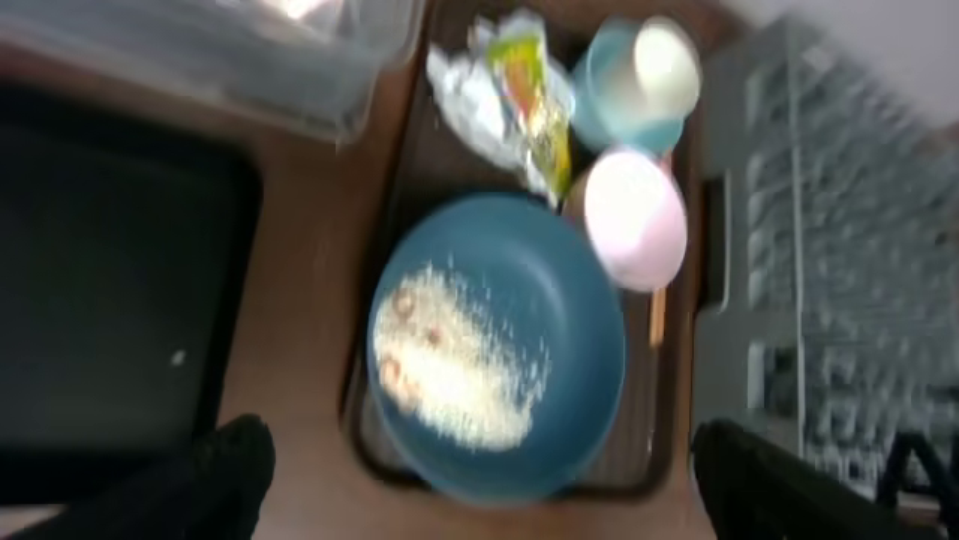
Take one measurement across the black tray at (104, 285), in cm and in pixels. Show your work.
True span ≈ 19.3 cm
Opposite edges: (130, 120), (130, 470)
Span in pixels = 470 − 120 = 350 px
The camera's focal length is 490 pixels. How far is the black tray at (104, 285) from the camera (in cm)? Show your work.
Depth = focal length × true span / span in pixels = 490 × 19.3 / 350 = 27.0 cm
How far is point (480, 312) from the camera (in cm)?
36.9
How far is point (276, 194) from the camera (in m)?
0.311
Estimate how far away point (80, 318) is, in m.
0.251
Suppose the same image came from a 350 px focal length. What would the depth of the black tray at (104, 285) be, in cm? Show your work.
Depth = focal length × true span / span in pixels = 350 × 19.3 / 350 = 19.3 cm
